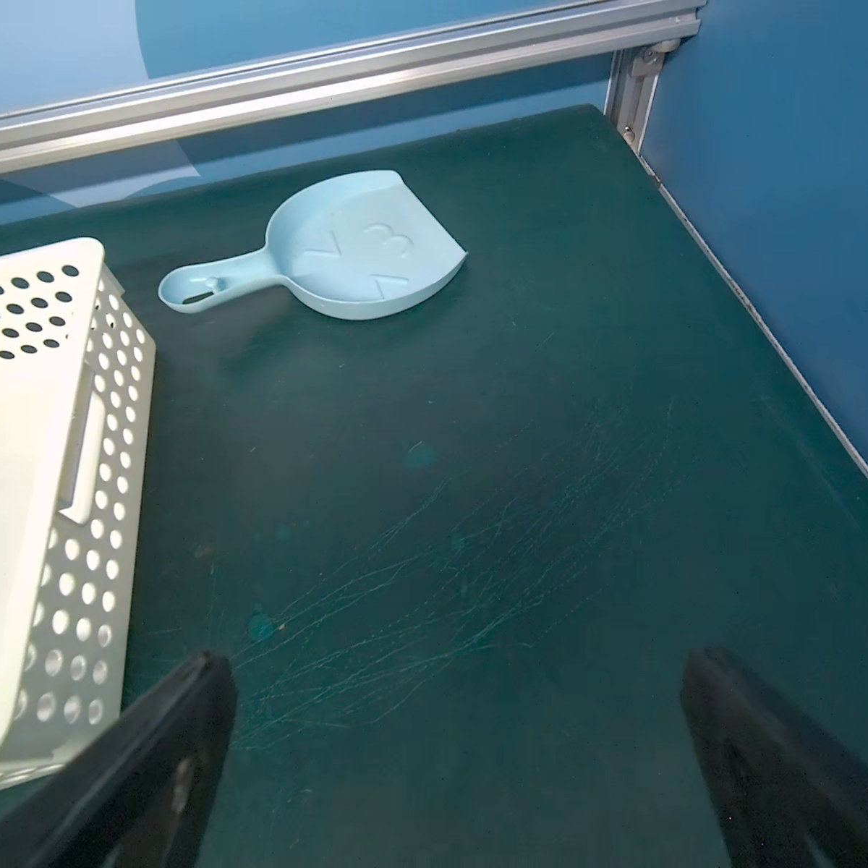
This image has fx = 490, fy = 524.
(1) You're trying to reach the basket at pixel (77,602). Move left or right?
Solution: left
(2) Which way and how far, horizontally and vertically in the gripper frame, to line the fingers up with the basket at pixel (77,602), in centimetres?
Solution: left by 17.0, down by 7.8
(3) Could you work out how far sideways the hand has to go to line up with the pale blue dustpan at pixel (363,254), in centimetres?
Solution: left by 7.4
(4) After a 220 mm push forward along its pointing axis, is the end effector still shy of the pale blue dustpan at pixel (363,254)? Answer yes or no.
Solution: Yes.
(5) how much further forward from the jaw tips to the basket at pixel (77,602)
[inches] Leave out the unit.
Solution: 3.7
